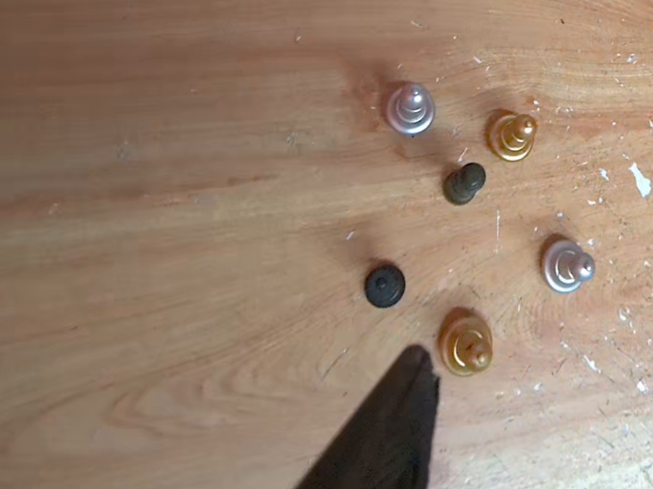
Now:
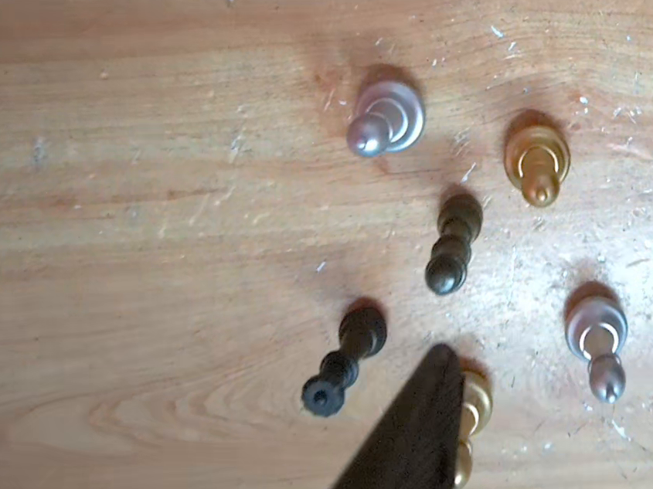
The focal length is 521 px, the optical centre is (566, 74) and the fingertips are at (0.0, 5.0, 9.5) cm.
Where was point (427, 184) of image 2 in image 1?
[433, 164]
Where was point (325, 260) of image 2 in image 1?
[353, 230]
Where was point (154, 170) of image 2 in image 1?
[220, 162]
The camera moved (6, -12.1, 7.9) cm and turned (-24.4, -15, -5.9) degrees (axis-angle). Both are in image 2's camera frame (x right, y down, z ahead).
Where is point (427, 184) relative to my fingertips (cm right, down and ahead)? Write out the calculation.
Same point in image 1: (433, 164)
Lens distortion: small
Without the rotation = (433, 164) rotated by (24.4, 15, 5.9) degrees = (576, -69)
Shift in y = -69 - 184 = -253 px
Pixels from centre = -69 - 74 = -143 px
Depth = (focal length · move down - pixels from centre · move ahead) / shift = (521 · (-12.1) - (-143) · 7.9) / (-253) = (-6304.1 - (-1129.7)) / (-253) = -5174.4 / (-253) = 20.5 cm
Right of the camera ≈ -5.4 cm
Down from the camera ≈ 4.0 cm
From the fingertips = (right, down, depth) - fingertips = (-5.4, 4.0, 20.5) - (0.0, 5.0, 9.5) = (-5.4, -1.0, 11.0) cm
Between the fingers? no
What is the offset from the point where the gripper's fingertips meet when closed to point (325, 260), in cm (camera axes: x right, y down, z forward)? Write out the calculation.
Same point in image 1: (353, 230)
Lens distortion: small
Without the rotation = (353, 230) rotated by (24.4, 15, 5.9) degrees = (502, -14)
Shift in y = -14 - 260 = -274 px
Pixels from centre = -14 - 74 = -88 px
Depth = (focal length · move down - pixels from centre · move ahead) / shift = (521 · (-12.1) - (-88) · 7.9) / (-274) = (-6304.1 - (-695.2)) / (-274) = -5608.9 / (-274) = 20.5 cm
Right of the camera ≈ -9.5 cm
Down from the camera ≈ 6.9 cm
From the fingertips = (right, down, depth) - fingertips = (-9.5, 6.9, 20.5) - (0.0, 5.0, 9.5) = (-9.5, 1.9, 11.0) cm
Between the fingers? no
